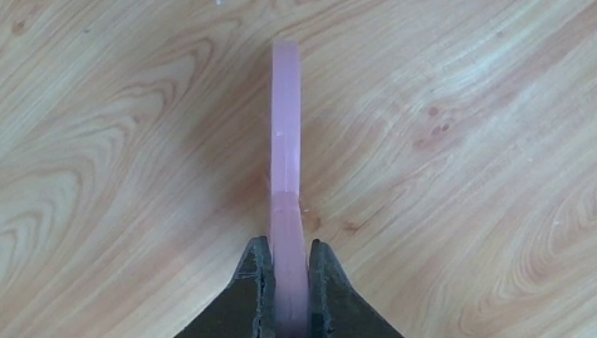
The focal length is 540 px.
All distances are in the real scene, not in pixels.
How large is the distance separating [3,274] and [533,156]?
0.303 meters

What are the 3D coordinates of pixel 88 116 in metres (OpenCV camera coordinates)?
(-0.110, -0.028, 0.287)

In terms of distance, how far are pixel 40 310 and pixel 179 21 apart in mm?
178

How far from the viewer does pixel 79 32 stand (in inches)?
11.00

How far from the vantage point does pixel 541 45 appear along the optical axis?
0.295 meters

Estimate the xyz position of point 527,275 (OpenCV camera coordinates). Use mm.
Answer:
(134, 63, 316)

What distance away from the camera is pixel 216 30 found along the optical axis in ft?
0.931

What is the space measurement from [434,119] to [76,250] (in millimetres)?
210

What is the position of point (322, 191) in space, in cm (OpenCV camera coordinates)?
(1.3, 1.3, 30.1)

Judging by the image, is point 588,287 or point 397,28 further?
point 588,287

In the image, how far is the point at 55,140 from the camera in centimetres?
28.8

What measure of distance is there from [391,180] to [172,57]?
0.441ft

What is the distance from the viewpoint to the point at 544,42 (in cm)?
29.4

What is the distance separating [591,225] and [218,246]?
21.6cm

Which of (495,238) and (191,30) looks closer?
(191,30)

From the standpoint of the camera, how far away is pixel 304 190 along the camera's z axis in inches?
11.80

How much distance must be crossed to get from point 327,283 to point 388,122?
200 mm

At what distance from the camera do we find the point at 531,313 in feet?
1.050

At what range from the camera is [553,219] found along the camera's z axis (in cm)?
31.1

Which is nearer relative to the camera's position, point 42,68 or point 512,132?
point 42,68

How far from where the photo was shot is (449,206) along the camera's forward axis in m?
0.307
